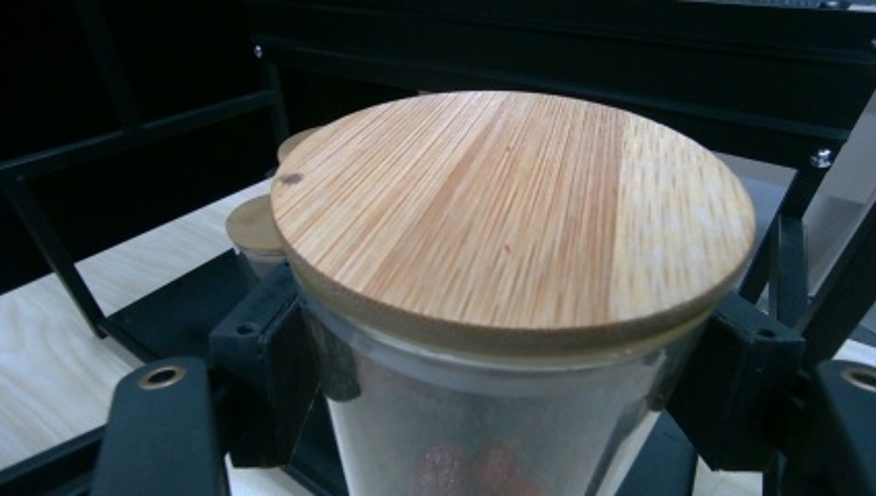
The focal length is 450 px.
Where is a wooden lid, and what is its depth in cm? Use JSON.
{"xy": [513, 224], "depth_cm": 5.9}
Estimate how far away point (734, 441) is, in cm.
7.3
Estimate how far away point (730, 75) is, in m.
0.212
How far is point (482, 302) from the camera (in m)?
0.048
